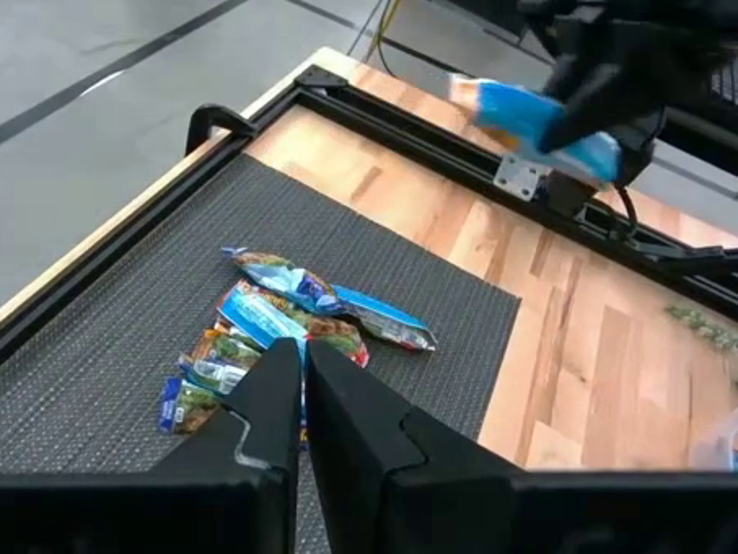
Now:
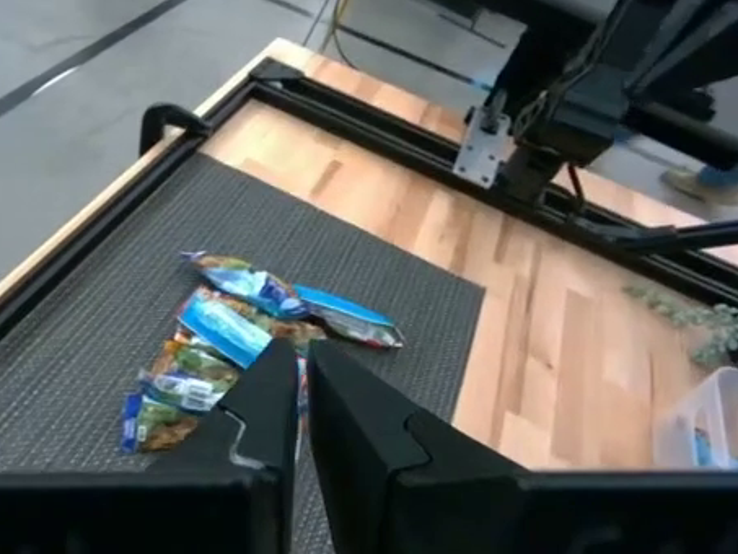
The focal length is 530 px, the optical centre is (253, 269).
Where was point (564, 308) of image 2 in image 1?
[601, 324]
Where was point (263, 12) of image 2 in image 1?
[308, 22]
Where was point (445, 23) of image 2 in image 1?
[491, 38]
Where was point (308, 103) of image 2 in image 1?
[352, 111]
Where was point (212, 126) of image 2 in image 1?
[258, 128]
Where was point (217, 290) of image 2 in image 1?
[256, 285]
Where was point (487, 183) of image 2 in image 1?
[528, 196]
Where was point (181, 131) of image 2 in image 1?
[227, 132]
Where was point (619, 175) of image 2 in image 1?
[668, 198]
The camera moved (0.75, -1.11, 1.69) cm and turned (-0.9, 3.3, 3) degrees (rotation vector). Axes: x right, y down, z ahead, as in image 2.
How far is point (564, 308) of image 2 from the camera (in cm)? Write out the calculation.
Match in image 1: (601, 324)
Lens distortion: small
Corrected for the turn = (601, 324) rotated by (0.9, -3.3, -3) degrees = (561, 297)
Disparity in y = 297 - 308 = -11 px
Pixels from centre = 297 - 269 = 28 px
Depth = (focal length × move down - pixels from centre × move ahead) / disparity = (530 × (-1.11) - 28 × 1.69) / (-11) = (-588.3 - 47.32) / (-11) = -635.62 / (-11) = 57.8 cm
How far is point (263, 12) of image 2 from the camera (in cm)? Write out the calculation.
Match in image 1: (308, 22)
Lens distortion: small
Corrected for the turn = (308, 22) rotated by (0.9, -3.3, -3) degrees = (264, 11)
Disparity in x = 264 - 263 = 1 px, too small to triangulate
Estimated depth ≈ 273.8 cm
